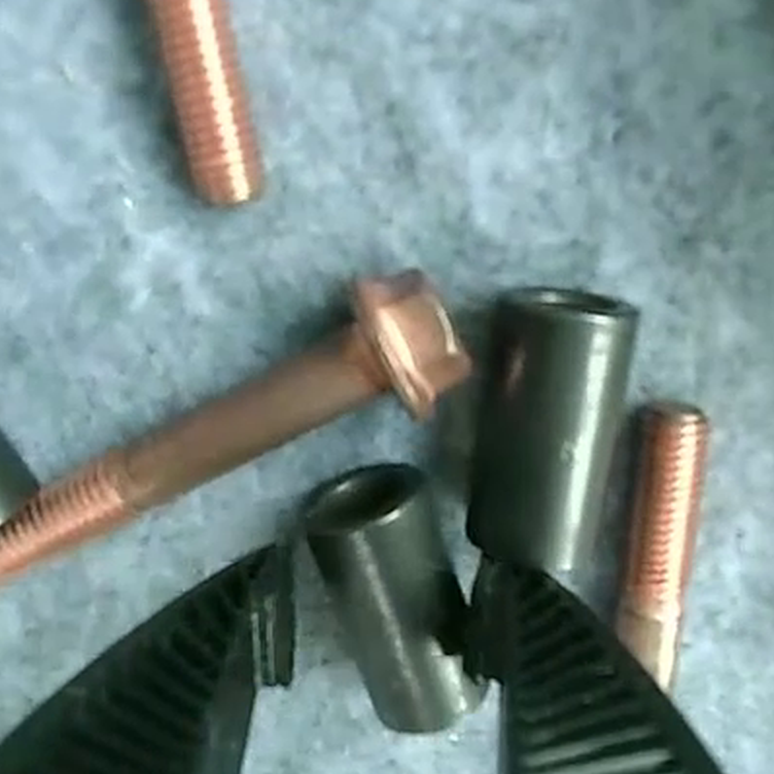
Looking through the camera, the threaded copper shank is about 123 millimeters away.
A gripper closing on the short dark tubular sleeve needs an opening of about 17 millimeters.
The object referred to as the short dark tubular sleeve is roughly 38 millimeters long.
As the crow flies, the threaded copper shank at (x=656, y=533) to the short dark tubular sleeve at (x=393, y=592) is 38 millimeters.
